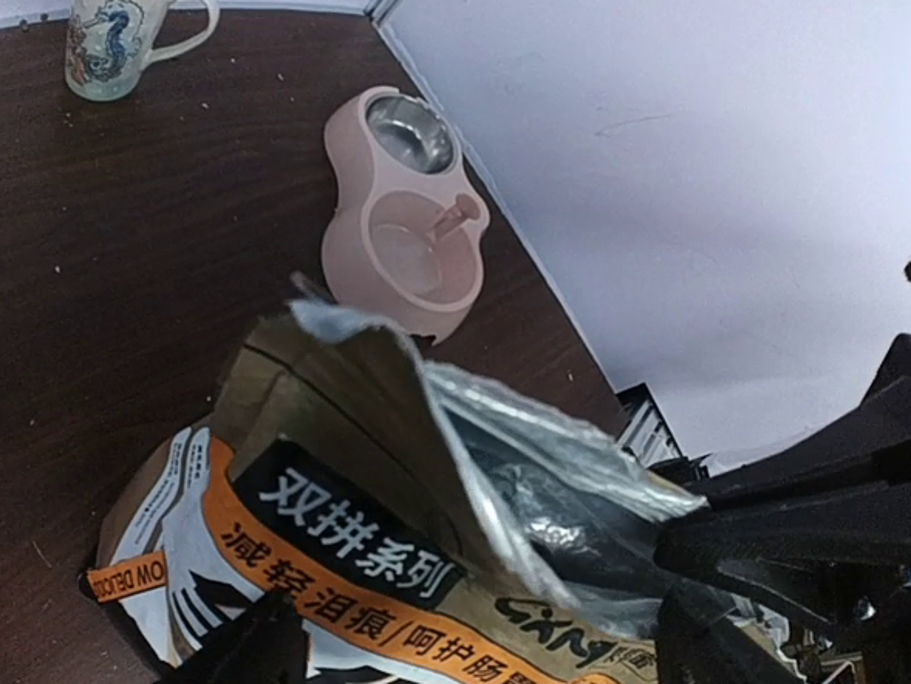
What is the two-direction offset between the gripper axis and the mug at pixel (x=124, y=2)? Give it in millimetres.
Move the gripper 265 mm left and 214 mm up.
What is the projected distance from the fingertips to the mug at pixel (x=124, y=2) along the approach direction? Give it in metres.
Roughly 0.281 m.
